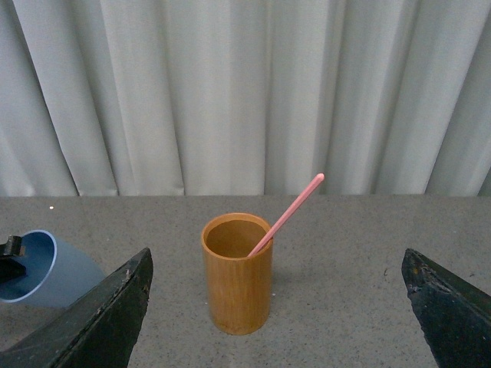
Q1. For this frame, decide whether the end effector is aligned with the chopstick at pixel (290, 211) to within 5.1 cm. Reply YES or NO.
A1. NO

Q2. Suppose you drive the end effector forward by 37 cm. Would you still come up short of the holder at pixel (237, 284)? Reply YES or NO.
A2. NO

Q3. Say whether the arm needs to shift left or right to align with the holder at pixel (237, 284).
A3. left

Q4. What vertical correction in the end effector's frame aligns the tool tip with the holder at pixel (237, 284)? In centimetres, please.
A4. 18.4 cm down

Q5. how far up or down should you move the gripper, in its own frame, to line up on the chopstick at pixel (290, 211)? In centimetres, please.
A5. 10.6 cm down

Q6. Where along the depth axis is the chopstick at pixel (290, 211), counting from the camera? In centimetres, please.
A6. 30.8 cm

